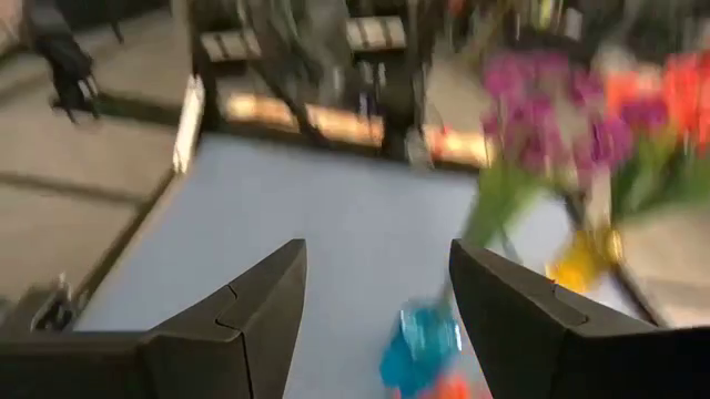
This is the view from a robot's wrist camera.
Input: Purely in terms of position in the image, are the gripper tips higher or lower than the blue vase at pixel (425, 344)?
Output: higher
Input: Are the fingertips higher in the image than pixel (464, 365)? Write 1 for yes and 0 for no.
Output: 1
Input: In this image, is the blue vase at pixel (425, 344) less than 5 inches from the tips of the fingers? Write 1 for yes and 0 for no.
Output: 0
